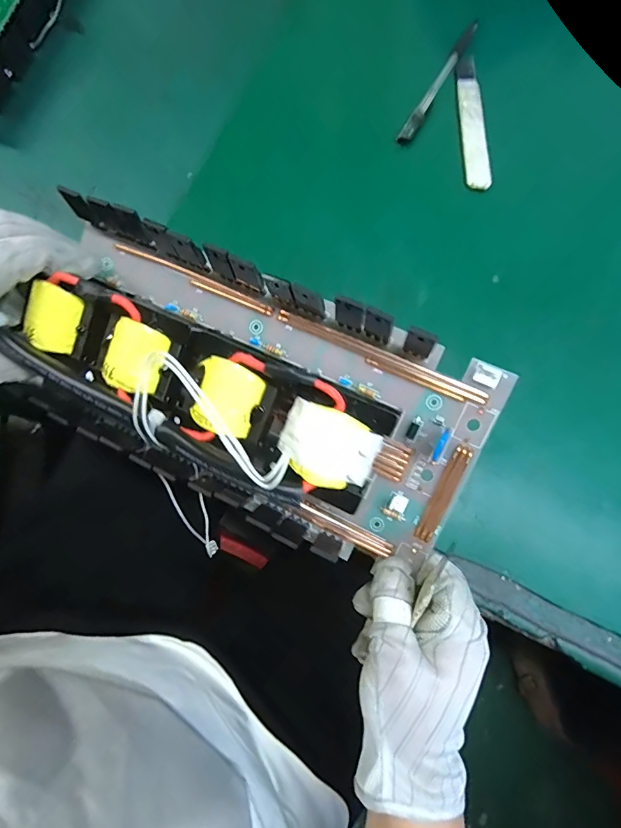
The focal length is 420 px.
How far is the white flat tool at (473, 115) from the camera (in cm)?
37.5
